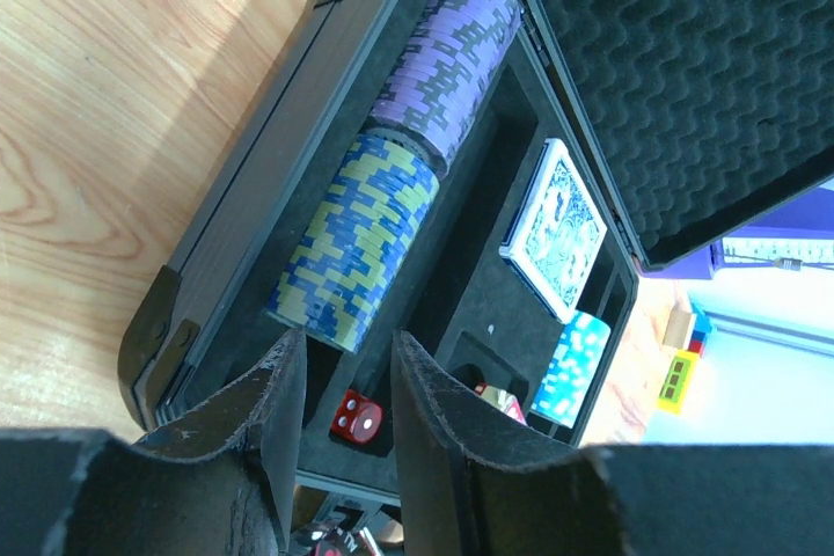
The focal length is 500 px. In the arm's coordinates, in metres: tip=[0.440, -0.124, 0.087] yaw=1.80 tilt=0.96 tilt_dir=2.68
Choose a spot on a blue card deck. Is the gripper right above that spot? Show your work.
Blue card deck: pixel (554, 240)
Spot straight below the gripper: (332, 335)
Gap right in the picture ≈ 0.158 m
Gap up in the picture ≈ 0.017 m
Picture right, in the arm's axes = (cos(yaw), sin(yaw)) = (cos(1.80), sin(1.80)) = (-0.227, 0.974)
Picture up, in the arm's axes = (-sin(yaw), cos(yaw)) = (-0.974, -0.227)
Move = gap right * picture right + gap up * picture up = 0.158 * (-0.227, 0.974) + 0.017 * (-0.974, -0.227) = (-0.052, 0.150) m
Target = tip + move = (0.440, -0.124) + (-0.052, 0.150) = (0.388, 0.026) m
Length of the move = sqrt((-0.052)^2 + 0.150^2) = 0.159 m
Lined up (within 0.02 m)? 0.159 >= 0.02, so no
